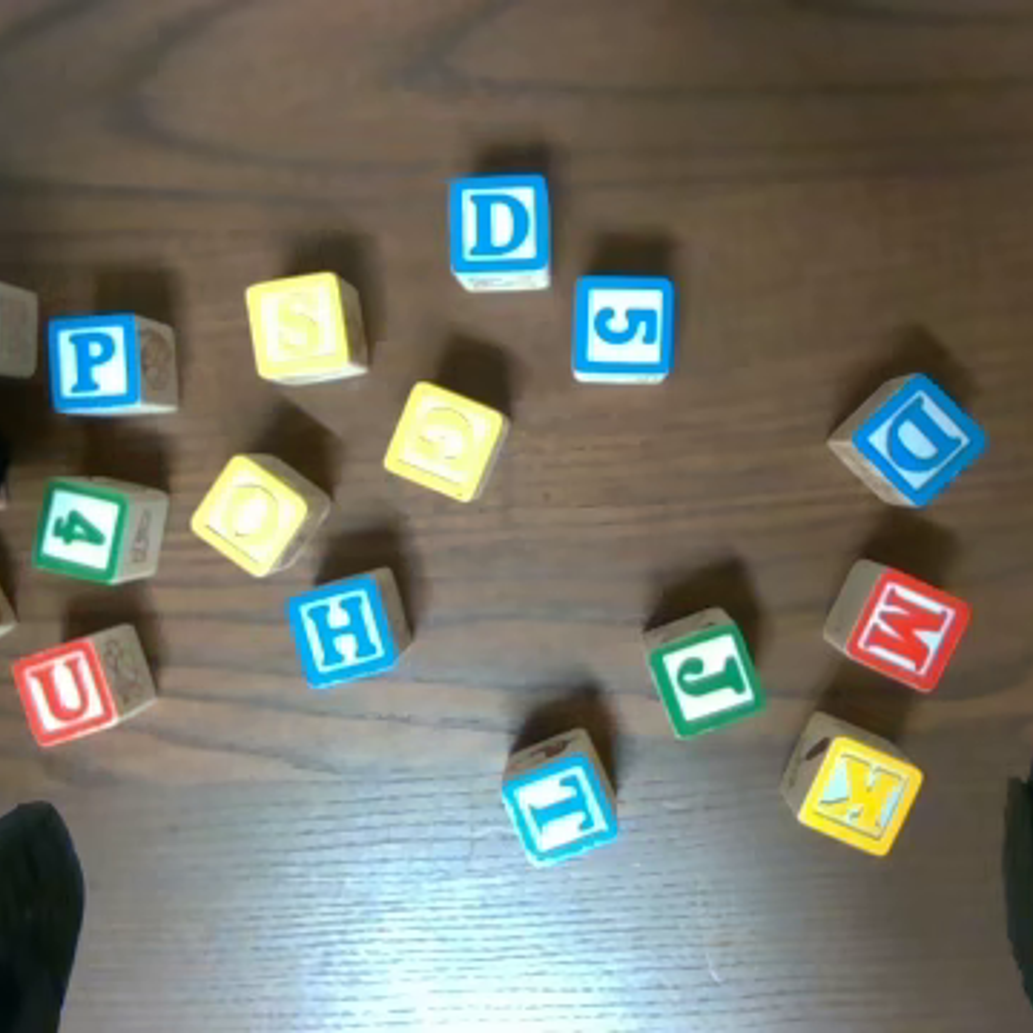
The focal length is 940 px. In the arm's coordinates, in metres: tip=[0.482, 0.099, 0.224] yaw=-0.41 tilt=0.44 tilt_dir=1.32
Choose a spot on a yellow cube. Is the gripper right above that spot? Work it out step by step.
Yellow cube: pixel (451, 431)
Going straight down, the gripper lands at: (568, 618)
Offset right in the picture ≈ -0.037 m
Offset up in the picture ≈ 0.062 m
Picture right, in the arm's axes = (cos(yaw), sin(yaw)) = (cos(-0.41), sin(-0.41)) = (0.917, -0.399)
Picture up, in the arm's axes = (-sin(yaw), cos(yaw)) = (0.399, 0.917)
Move = offset right × picture right + offset up × picture up = -0.037 × (0.917, -0.399) + 0.062 × (0.399, 0.917) = (-0.009, 0.072) m
Goal = tip + move = (0.482, 0.099) + (-0.009, 0.072) = (0.473, 0.171) m
Length of the move = √((-0.009)² + 0.072²) = 0.073 m
Lined up (within 0.02 m)? 0.073 ≥ 0.02, so no
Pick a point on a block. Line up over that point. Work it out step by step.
Block: pixel (911, 443)
Going straight down, the gripper lands at: (568, 618)
Offset right in the picture ≈ 0.104 m
Offset up in the picture ≈ 0.058 m
Picture right, in the arm's axes = (cos(yaw), sin(yaw)) = (cos(-0.41), sin(-0.41)) = (0.917, -0.399)
Picture up, in the arm's axes = (-sin(yaw), cos(yaw)) = (0.399, 0.917)
Move = offset right × picture right + offset up × picture up = 0.104 × (0.917, -0.399) + 0.058 × (0.399, 0.917) = (0.119, 0.012) m
Goal = tip + move = (0.482, 0.099) + (0.119, 0.012) = (0.601, 0.111) m
Length of the move = √(0.119² + 0.012²) = 0.120 m
Already lined up (within 0.02 m)? 0.120 ≥ 0.02, so no
